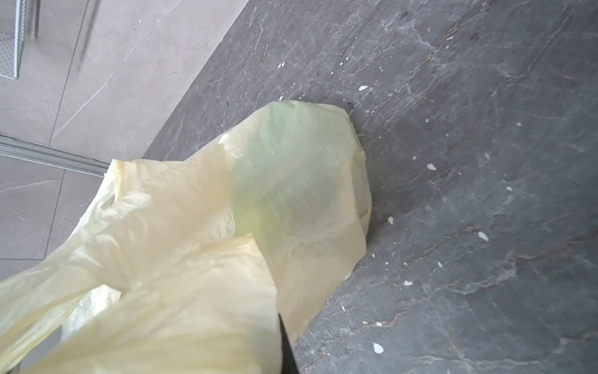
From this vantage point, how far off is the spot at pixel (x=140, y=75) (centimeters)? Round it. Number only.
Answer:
53
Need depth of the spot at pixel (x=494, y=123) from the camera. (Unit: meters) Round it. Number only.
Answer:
0.19
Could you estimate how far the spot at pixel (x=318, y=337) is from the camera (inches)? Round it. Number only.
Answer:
9
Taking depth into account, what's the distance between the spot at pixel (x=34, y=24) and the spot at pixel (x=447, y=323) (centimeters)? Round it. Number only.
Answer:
76
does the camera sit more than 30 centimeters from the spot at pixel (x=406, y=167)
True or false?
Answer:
false
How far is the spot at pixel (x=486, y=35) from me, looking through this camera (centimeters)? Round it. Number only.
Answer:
20
